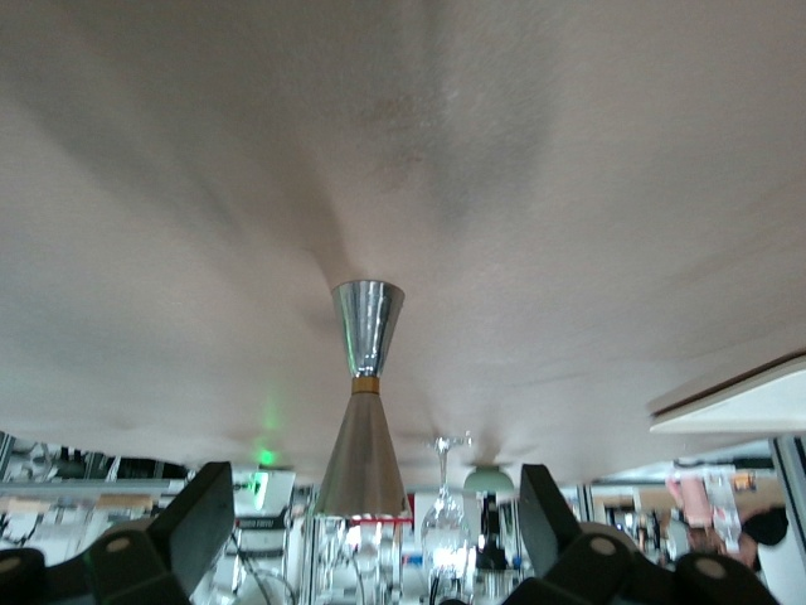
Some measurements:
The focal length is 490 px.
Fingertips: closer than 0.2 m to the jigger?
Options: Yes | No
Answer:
Yes
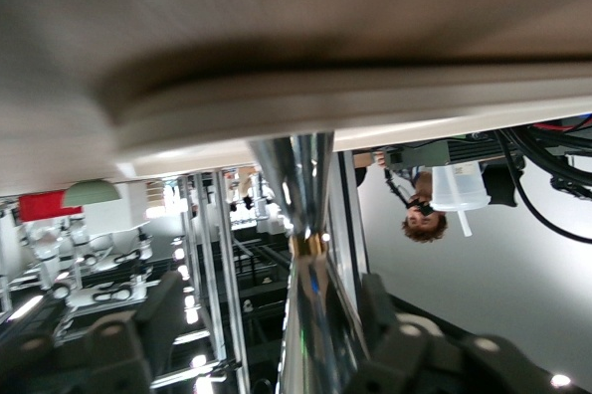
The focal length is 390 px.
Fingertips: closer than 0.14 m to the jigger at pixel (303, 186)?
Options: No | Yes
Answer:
Yes
